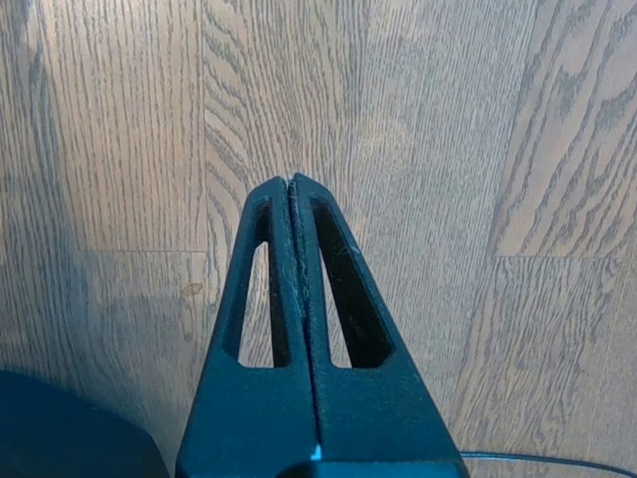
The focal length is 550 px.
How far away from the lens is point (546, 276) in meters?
0.53

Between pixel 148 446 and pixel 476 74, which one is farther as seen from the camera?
pixel 148 446

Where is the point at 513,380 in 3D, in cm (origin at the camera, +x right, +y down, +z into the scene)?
(18.8, 13.9, 57.4)

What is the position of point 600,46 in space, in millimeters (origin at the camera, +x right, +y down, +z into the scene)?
(211, -146, 440)

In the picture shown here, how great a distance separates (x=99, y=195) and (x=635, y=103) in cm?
44.4

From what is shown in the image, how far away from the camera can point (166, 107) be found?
16.86 inches

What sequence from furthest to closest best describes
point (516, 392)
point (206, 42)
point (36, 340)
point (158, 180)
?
point (516, 392) → point (36, 340) → point (158, 180) → point (206, 42)

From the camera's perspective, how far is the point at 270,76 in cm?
42.6

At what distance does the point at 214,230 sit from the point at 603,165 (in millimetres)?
330

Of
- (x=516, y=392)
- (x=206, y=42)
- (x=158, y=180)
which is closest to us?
(x=206, y=42)

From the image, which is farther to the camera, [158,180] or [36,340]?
[36,340]

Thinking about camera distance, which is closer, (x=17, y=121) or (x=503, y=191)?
(x=17, y=121)

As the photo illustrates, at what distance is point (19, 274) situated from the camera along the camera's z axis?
1.582 ft

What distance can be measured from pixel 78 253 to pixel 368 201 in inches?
10.41

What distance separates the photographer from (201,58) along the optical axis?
16.30 inches

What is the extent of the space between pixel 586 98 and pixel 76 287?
1.523 feet

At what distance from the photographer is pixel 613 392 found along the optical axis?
0.59 meters

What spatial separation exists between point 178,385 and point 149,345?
0.181ft

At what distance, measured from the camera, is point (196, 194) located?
0.46 metres

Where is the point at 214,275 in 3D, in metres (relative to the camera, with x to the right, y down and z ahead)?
(-0.097, 0.034, 0.499)

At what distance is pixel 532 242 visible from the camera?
0.51m

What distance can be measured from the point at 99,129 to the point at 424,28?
26.9 cm

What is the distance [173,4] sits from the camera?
395 millimetres
